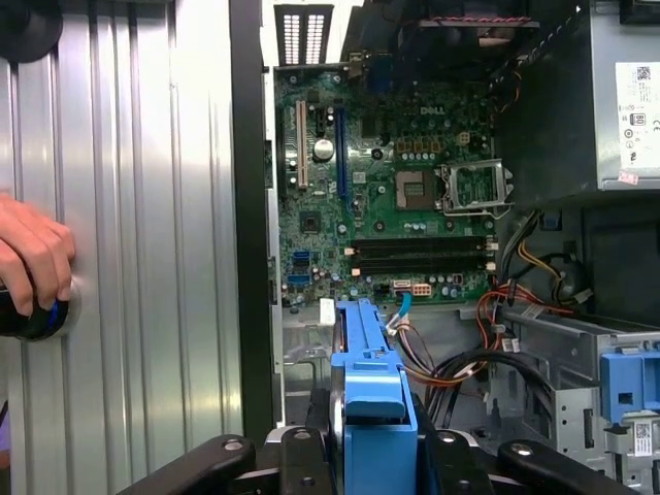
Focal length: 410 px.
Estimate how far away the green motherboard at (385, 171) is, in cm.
43.2
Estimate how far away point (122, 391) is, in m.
0.419
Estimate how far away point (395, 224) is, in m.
0.428
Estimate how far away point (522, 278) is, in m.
0.446
